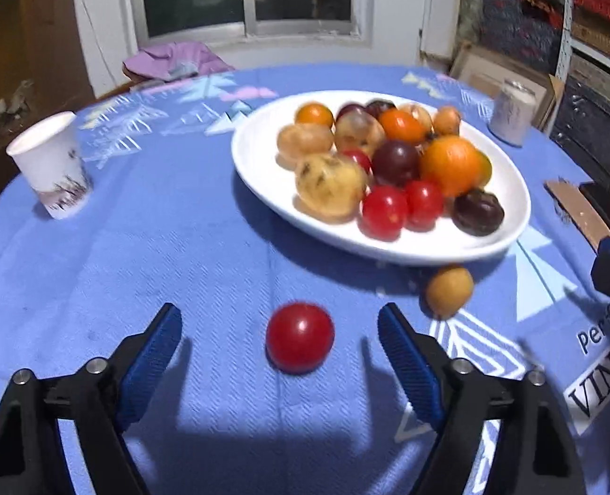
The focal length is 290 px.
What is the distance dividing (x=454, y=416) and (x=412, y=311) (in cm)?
10.4

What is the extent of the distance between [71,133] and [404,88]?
1.657 feet

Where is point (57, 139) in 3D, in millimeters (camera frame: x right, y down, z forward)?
(-196, -85, 155)

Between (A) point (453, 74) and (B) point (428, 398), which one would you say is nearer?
(B) point (428, 398)

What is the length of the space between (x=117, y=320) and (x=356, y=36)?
158.0cm

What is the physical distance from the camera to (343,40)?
1.129 metres

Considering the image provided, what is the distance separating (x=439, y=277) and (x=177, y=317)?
0.429ft

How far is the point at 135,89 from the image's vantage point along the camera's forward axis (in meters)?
0.836

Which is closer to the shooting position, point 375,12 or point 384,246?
point 384,246

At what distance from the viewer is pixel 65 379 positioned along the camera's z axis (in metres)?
0.058

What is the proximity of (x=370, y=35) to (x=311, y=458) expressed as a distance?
1.573 m

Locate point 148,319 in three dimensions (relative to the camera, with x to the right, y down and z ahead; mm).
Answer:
(-88, 42, 144)

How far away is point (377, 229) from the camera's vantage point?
0.170 metres

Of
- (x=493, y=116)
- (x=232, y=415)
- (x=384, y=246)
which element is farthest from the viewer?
(x=493, y=116)

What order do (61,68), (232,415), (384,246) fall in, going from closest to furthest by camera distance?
(232,415)
(384,246)
(61,68)

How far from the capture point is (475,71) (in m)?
1.073

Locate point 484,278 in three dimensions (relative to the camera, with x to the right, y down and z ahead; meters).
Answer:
(0.125, 0.023, 0.172)

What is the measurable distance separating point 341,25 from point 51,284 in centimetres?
158.8

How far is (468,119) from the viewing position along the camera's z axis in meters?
0.379

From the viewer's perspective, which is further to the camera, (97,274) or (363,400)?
(97,274)

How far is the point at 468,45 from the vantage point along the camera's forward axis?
1.077m

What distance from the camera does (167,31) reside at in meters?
1.000

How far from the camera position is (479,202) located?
0.573 feet
